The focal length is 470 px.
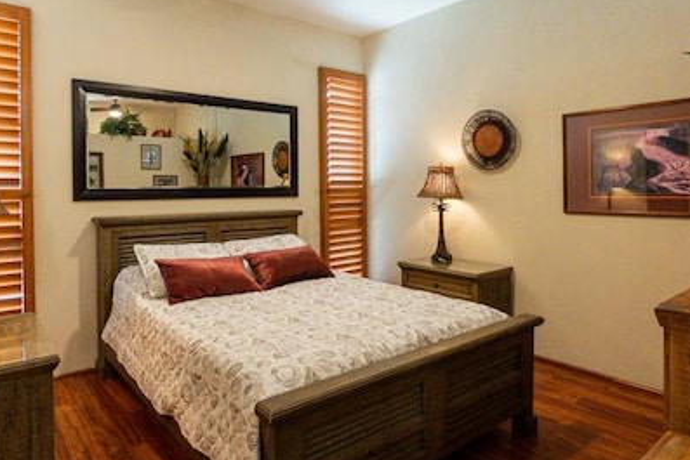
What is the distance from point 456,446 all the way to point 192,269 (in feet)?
5.66

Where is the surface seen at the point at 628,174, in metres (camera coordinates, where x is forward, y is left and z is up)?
(3.18, -1.81, 0.37)

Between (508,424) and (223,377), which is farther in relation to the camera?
(508,424)

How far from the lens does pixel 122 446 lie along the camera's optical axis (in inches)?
96.1

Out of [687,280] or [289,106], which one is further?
[289,106]

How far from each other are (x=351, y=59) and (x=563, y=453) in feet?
12.5

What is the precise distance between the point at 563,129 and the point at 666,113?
611 millimetres

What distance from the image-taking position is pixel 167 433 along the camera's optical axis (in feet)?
8.46

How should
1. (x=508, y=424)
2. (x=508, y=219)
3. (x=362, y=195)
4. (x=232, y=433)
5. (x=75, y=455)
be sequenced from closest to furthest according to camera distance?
1. (x=232, y=433)
2. (x=75, y=455)
3. (x=508, y=424)
4. (x=508, y=219)
5. (x=362, y=195)

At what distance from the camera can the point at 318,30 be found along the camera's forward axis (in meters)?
4.48

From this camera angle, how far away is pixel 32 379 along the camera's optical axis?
1775 millimetres

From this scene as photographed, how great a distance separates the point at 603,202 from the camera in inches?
130

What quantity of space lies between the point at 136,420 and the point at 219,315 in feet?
2.80

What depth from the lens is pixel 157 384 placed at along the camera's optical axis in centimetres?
232

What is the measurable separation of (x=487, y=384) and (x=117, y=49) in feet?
10.6

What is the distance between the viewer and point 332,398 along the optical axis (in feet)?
5.73

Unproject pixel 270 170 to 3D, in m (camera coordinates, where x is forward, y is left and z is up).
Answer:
(4.16, 0.68, 0.54)

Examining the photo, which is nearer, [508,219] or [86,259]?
[86,259]

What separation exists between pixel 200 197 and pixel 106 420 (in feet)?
5.64

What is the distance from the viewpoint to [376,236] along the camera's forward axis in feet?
16.2

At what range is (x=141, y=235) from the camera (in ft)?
10.9

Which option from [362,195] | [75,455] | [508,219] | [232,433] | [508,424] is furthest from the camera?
[362,195]

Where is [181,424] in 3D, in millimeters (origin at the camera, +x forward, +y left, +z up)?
(2078, 718, -839)
